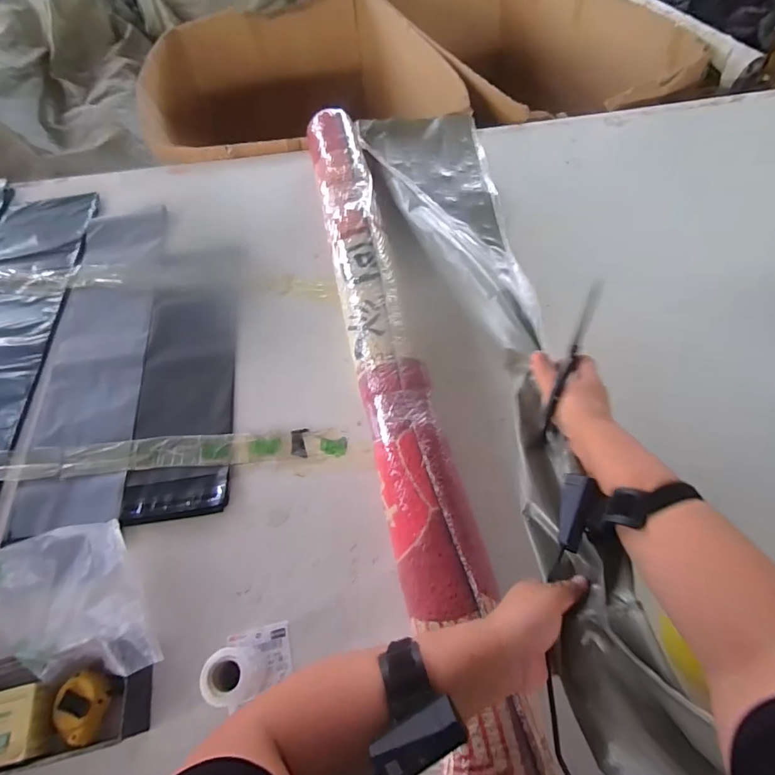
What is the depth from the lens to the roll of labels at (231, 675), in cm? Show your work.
Edges: (231, 646), (231, 712)
True size across the view ≈ 7.4 cm
Apparent size = 712 - 646 = 66 px
Focal length ≈ 440 px
Depth = focal length · true size / apparent size = 440 · 7.4 / 66 = 49.3 cm
